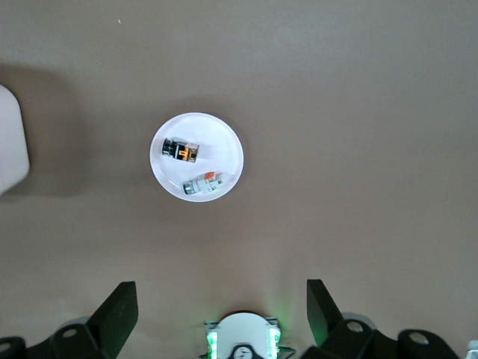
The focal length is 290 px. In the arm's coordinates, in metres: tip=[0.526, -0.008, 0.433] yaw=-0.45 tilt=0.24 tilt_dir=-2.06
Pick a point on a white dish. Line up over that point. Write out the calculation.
White dish: at (219, 152)
Spot straight below the gripper: (234, 135)
Error right in the picture ~ -0.029 m
Error up in the picture ~ -0.036 m
Picture right, in the arm's axes = (cos(yaw), sin(yaw)) = (cos(-0.45), sin(-0.45)) = (0.900, -0.435)
Picture up, in the arm's axes = (-sin(yaw), cos(yaw)) = (0.435, 0.900)
Move = error right * picture right + error up * picture up = -0.029 * (0.900, -0.435) + (-0.036) * (0.435, 0.900) = (-0.042, -0.020) m
Goal = tip + move = (0.526, -0.008) + (-0.042, -0.020) = (0.484, -0.028) m
Distance to move = sqrt((-0.042)**2 + (-0.020)**2) = 0.047 m
Lined up before the move (within 0.02 m)? 0.047 >= 0.02, so no
